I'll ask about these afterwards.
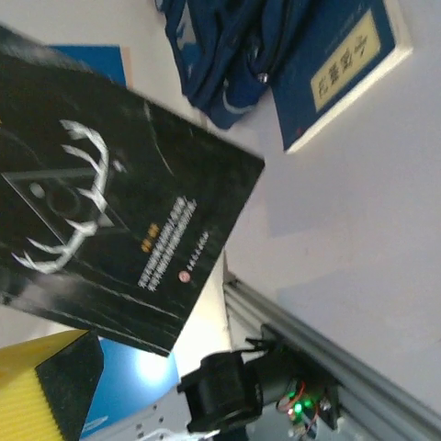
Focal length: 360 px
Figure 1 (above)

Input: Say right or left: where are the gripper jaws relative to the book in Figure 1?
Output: left
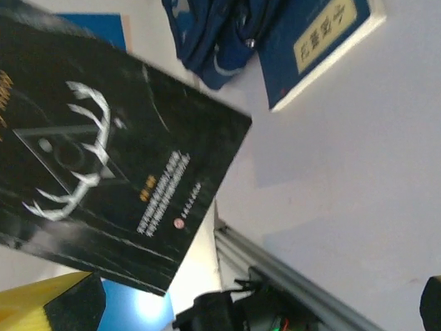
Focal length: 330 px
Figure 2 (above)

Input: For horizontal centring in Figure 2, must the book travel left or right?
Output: left
